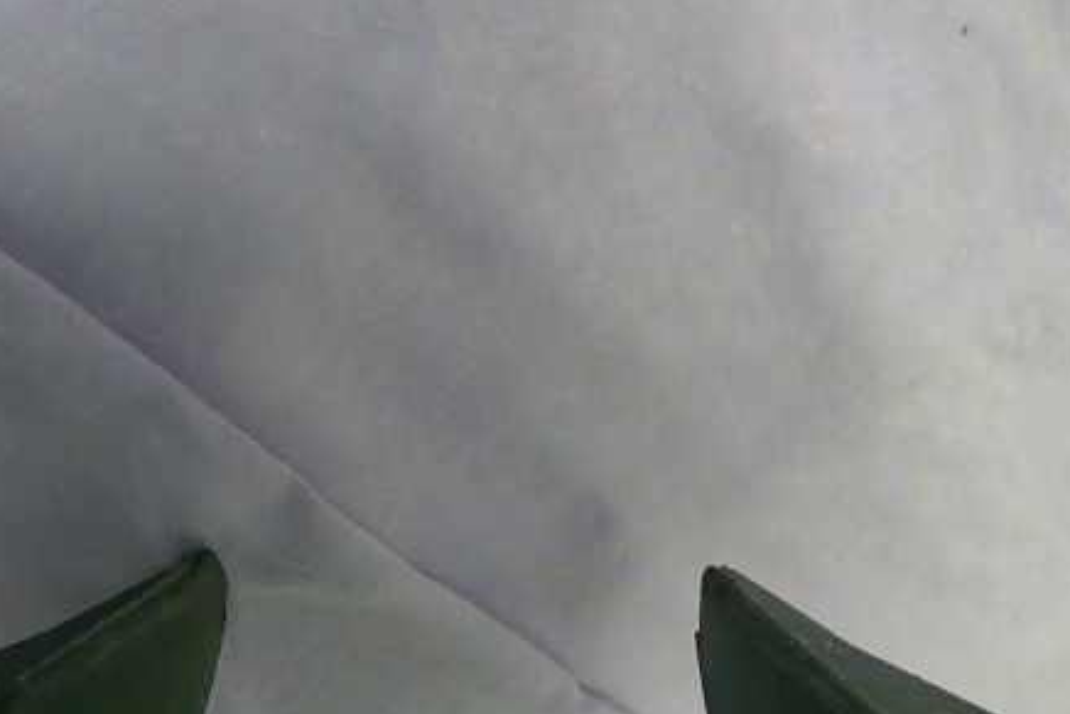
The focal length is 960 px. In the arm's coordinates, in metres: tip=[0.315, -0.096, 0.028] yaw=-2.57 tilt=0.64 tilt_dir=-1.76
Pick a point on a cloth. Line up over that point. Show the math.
Cloth: pixel (492, 256)
Going straight down, the gripper lands at: (408, 531)
Offset right in the image ≈ 0.015 m
Offset up in the image ≈ 0.046 m
Image right, in the arm's axes = (cos(yaw), sin(yaw)) = (cos(-2.57), sin(-2.57)) = (-0.841, -0.541)
Image up, in the arm's axes = (-sin(yaw), cos(yaw)) = (0.541, -0.841)
Move = offset right · image right + offset up · image up = 0.015 · (-0.841, -0.541) + 0.046 · (0.541, -0.841) = (0.012, -0.047) m
New position = tip + move = (0.315, -0.096) + (0.012, -0.047) = (0.327, -0.143) m
Length of the move = √(0.012² + (-0.047)²) = 0.049 m
Already lined up (within 0.02 m)? 0.049 ≥ 0.02, so no
